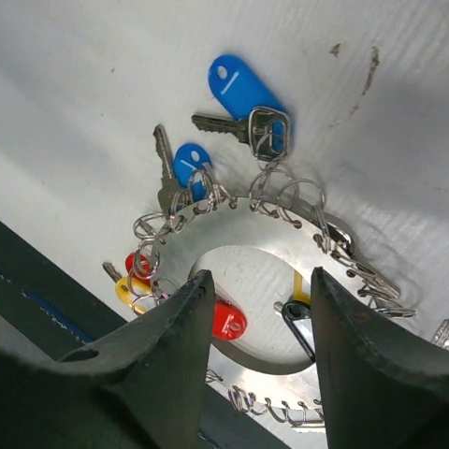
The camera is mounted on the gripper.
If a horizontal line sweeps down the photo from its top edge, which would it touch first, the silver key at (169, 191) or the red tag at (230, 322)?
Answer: The silver key
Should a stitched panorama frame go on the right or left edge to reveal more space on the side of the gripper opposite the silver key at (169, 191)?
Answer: Right
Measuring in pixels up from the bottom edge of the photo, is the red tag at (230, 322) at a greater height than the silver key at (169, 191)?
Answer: No
